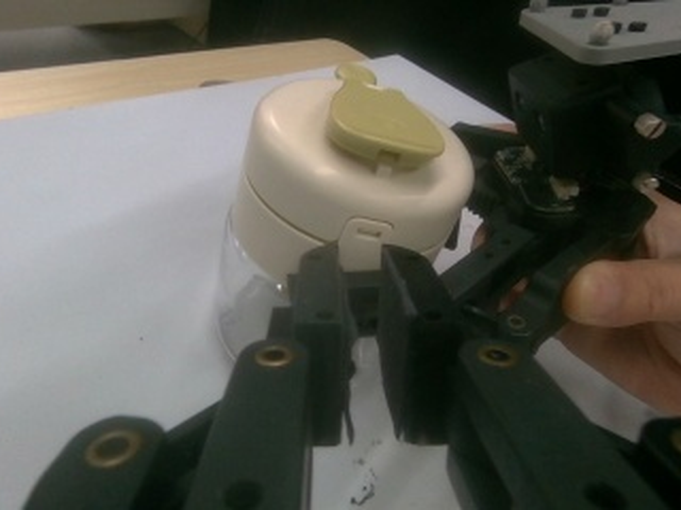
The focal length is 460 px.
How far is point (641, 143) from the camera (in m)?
0.125
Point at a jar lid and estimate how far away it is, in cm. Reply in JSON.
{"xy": [347, 168], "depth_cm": 13.4}
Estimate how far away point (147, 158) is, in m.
0.305
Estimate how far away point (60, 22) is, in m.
1.366
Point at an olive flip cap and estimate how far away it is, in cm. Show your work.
Position in the image: (384, 117)
Endpoints: (335, 96), (428, 160)
Apparent size = √((428 - 335)² + (160 - 96)²) = 113 px
Physical size ≈ 3.5 cm
Depth = focal length · physical size / apparent size = 460 · 3.5 / 113 = 14.2 cm
